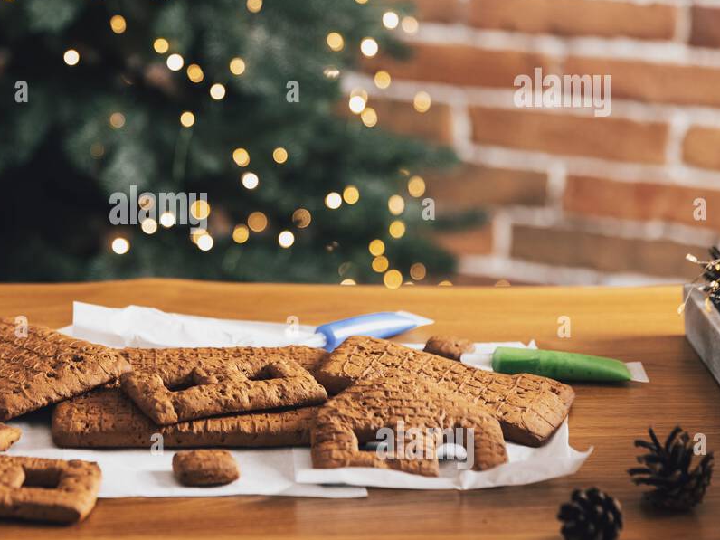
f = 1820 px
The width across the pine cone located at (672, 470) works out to 0.05 meters.
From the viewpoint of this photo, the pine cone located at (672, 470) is 0.99 meters away.
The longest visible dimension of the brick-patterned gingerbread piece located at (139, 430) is 0.15 meters.
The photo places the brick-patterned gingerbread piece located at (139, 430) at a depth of 1.05 meters.
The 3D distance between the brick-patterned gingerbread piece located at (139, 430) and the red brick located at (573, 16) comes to 1.27 meters.
